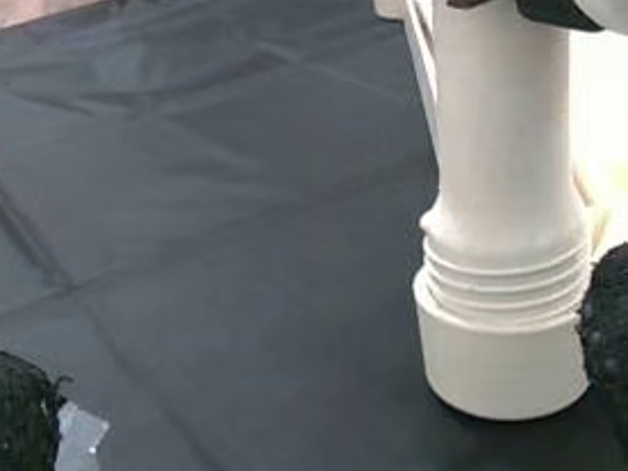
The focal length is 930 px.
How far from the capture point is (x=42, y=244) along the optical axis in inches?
17.21

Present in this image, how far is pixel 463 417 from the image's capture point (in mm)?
299

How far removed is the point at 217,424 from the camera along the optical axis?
12.15 inches

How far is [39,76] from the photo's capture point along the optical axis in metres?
0.669

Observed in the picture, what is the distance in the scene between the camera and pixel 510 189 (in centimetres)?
26.2

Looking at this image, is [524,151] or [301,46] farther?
[301,46]

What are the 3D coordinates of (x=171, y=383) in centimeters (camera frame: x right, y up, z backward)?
(-5.1, -5.3, -33.1)

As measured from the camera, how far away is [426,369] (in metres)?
0.322

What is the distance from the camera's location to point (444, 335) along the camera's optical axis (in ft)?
0.941

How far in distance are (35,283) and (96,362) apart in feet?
0.251

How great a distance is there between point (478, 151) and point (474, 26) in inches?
1.41

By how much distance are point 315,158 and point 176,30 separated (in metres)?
0.286

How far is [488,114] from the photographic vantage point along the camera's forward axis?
0.252 metres

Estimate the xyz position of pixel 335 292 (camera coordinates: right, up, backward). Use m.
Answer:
(0.009, -0.023, -0.372)

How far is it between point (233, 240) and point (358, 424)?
0.142m

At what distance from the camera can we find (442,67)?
0.844ft

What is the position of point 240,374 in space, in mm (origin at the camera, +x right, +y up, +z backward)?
(-26, -50, -331)

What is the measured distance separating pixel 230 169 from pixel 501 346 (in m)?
0.241

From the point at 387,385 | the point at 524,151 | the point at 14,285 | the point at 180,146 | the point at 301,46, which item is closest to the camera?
the point at 524,151

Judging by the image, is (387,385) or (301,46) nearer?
(387,385)

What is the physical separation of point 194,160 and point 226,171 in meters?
0.028

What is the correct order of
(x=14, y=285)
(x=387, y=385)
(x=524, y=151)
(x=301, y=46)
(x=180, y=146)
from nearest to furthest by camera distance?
(x=524, y=151) < (x=387, y=385) < (x=14, y=285) < (x=180, y=146) < (x=301, y=46)

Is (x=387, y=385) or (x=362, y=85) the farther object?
(x=362, y=85)
